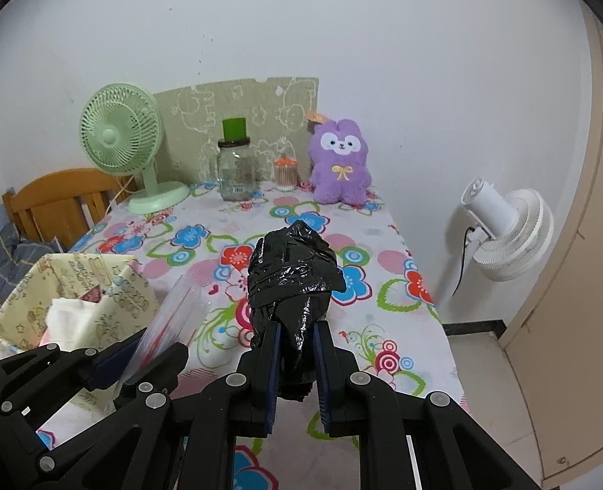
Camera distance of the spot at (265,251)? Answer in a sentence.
I'd estimate 5.9 inches.
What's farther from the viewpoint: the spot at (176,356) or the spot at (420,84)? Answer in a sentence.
The spot at (420,84) is deeper.
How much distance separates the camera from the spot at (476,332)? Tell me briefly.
Approximately 42.8 inches.
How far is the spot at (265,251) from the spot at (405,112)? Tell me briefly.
Looks like 24.9 inches.
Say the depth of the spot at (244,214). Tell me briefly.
Close to 20.6 inches.
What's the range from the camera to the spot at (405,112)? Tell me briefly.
Looks like 22.9 inches.
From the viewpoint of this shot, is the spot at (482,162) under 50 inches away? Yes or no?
yes
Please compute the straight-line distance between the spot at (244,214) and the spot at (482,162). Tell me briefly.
Looks like 28.0 inches.
